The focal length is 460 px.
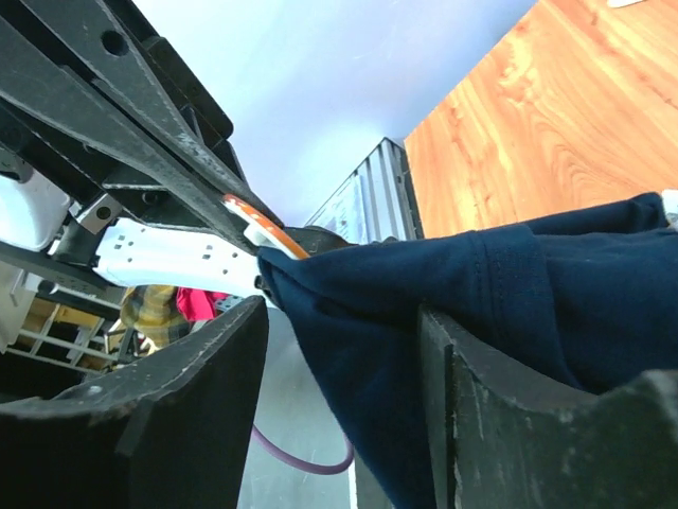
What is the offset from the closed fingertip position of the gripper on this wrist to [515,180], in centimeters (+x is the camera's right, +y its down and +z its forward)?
(16.8, -8.8, 27.7)

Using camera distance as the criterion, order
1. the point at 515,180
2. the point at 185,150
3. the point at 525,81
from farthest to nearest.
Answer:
the point at 525,81 > the point at 515,180 > the point at 185,150

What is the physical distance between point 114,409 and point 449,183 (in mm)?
490

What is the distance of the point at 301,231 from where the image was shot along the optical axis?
17.43 inches

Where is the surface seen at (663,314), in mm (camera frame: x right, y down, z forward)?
(98, 18, 132)

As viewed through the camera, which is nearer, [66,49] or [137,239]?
[66,49]

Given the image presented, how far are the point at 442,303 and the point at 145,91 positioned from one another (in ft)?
0.38

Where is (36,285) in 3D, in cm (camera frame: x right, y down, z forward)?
(-50.8, 5.2, 78.2)

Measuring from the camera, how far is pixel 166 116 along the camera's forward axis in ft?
0.49

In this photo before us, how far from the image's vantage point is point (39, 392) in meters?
3.92

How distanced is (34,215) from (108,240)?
0.279 feet

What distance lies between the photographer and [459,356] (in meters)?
0.09

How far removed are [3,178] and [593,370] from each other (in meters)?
0.38

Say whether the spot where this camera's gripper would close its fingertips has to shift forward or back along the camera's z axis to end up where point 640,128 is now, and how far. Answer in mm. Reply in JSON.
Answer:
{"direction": "forward", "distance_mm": 187}

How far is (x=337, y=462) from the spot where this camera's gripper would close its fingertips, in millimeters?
381

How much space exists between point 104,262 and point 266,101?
0.32 metres

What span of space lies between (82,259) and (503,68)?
50.7 centimetres

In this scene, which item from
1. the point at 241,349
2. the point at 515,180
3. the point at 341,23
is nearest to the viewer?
the point at 241,349

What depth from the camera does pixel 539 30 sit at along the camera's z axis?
0.49m

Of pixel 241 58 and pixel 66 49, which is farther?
pixel 241 58

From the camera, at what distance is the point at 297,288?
0.14 meters

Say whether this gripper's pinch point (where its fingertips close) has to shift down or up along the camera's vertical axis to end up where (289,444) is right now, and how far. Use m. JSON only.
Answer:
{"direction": "down", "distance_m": 0.218}

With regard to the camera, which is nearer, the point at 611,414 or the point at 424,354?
the point at 611,414

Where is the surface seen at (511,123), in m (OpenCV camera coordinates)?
(0.181, -0.137, 0.467)

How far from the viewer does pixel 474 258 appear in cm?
12.6

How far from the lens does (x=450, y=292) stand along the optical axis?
4.94 inches

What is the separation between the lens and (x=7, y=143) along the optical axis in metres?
0.17
